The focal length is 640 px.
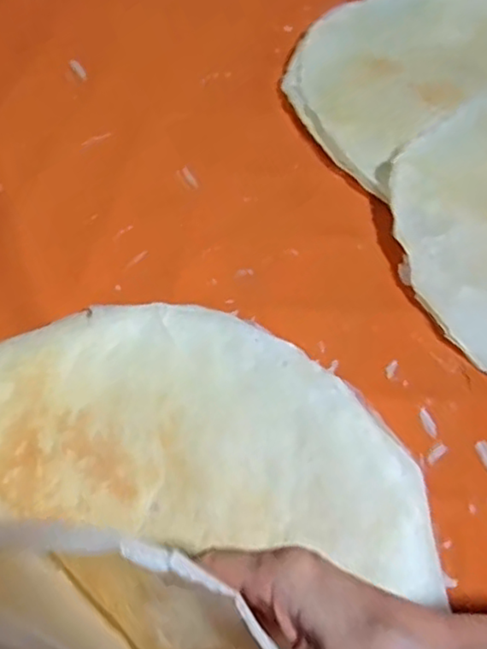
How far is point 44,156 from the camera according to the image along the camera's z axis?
61.6 cm

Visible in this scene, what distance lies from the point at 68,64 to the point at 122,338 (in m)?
0.376

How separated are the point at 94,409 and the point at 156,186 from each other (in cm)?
25.1

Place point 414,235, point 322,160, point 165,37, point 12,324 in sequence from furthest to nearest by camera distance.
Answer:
point 165,37, point 322,160, point 414,235, point 12,324

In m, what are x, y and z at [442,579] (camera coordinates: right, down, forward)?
(0.132, 0.170, 0.454)

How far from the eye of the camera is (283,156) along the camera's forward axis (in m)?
0.659

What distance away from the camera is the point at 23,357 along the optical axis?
0.482 metres

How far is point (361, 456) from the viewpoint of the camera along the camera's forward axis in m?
0.470

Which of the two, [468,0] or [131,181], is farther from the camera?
[468,0]

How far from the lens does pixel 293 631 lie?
0.285 metres

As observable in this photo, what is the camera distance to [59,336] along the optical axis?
49.4cm

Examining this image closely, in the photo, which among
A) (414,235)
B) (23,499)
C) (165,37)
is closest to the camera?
(23,499)

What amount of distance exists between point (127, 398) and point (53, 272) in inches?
5.70

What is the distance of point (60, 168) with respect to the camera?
610 mm

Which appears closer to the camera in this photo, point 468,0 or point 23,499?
point 23,499

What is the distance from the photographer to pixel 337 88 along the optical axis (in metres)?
0.724

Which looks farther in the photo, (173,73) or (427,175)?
(173,73)

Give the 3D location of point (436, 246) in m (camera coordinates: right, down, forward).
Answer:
(0.170, -0.071, 0.590)

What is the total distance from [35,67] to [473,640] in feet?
2.182

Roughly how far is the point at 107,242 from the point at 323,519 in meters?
0.301

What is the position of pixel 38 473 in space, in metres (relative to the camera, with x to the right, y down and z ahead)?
(-0.146, 0.106, 0.445)

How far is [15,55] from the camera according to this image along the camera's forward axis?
0.683 meters

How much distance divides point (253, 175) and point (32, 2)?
367mm
